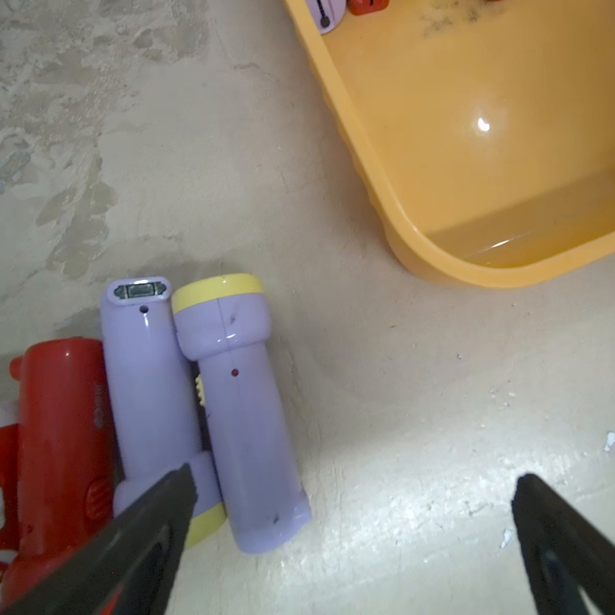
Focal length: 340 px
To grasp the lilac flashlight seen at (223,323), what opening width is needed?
3.4 centimetres
